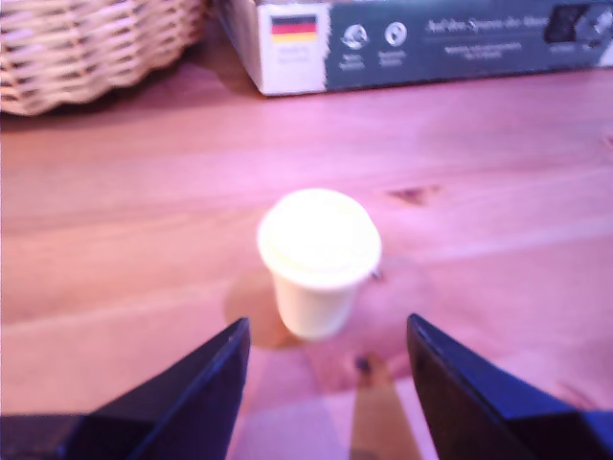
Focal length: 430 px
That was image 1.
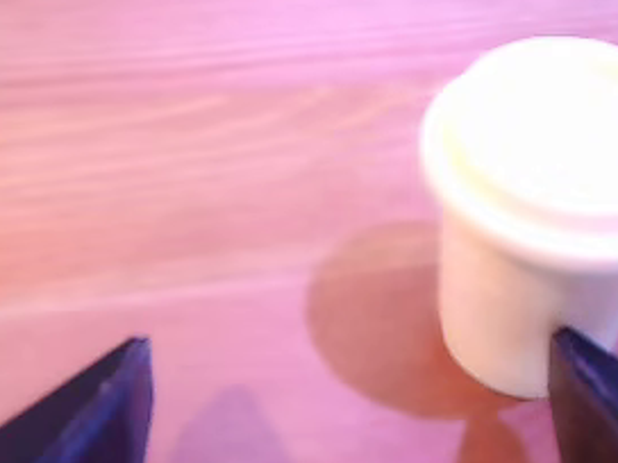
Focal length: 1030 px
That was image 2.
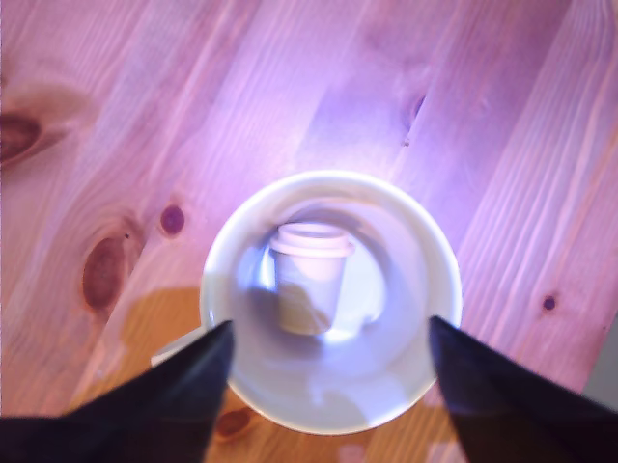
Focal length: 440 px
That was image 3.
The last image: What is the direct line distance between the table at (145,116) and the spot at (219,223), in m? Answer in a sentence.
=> The estimated distance from the spot at (219,223) to the table at (145,116) is 0.065 meters.
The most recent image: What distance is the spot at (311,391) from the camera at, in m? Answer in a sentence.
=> The spot at (311,391) appears at a camera distance of 0.153 meters.
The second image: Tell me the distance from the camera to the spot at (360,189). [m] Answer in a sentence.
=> Measured from the camera, the spot at (360,189) is 0.183 meters away.
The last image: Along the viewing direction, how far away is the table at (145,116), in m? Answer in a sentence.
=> The z-distance from the camera to the table at (145,116) is 0.218 meters.
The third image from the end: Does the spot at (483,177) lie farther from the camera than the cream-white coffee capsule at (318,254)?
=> Yes.
